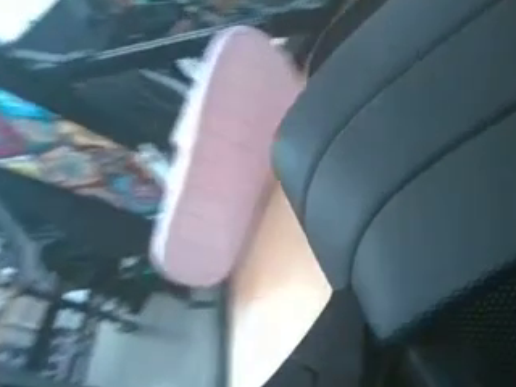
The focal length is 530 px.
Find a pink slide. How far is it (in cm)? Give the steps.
Position in the image: (247, 87)
Edges: (181, 282), (262, 34)
Span in the image = √((262 − 181)² + (282 − 34)²) = 261 px
Real span ≈ 24.8 cm
Distance from the camera = focal length × real span / span in the image = 530 × 24.8 / 261 = 50.4 cm
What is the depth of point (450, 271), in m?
0.083
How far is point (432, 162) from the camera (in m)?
0.096
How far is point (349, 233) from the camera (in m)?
0.105
